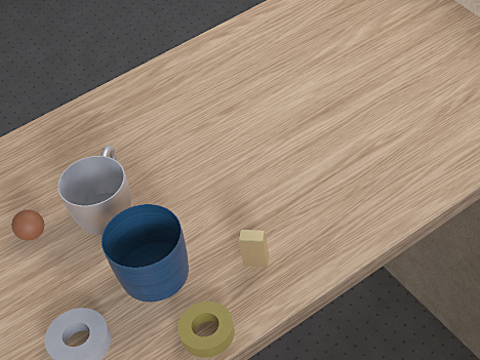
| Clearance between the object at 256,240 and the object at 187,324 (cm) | 7 |
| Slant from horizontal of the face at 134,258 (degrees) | 1 |
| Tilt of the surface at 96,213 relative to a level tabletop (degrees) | 88 |
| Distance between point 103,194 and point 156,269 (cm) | 21 |
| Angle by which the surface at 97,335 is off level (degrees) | 0 |
